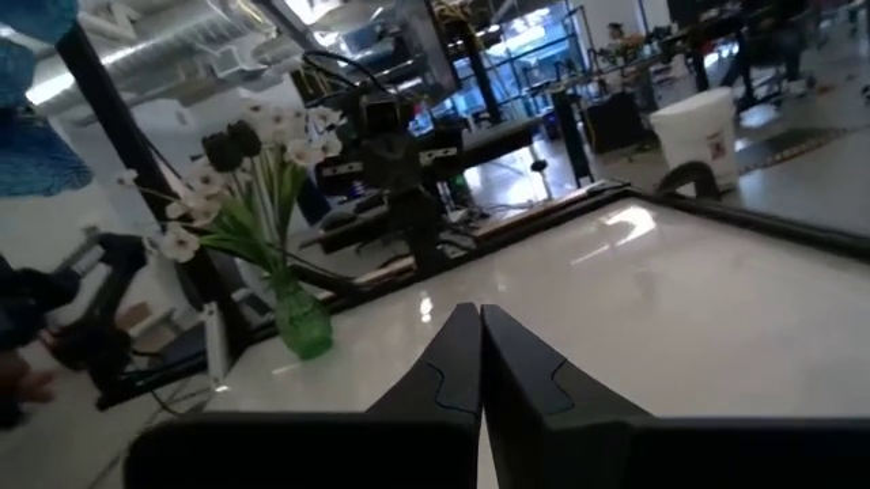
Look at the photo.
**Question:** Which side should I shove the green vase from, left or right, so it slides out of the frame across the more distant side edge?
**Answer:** Left

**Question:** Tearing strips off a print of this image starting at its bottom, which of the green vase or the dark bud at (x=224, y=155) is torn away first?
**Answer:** The green vase

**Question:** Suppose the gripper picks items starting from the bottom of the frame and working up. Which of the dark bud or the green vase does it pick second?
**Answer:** The dark bud

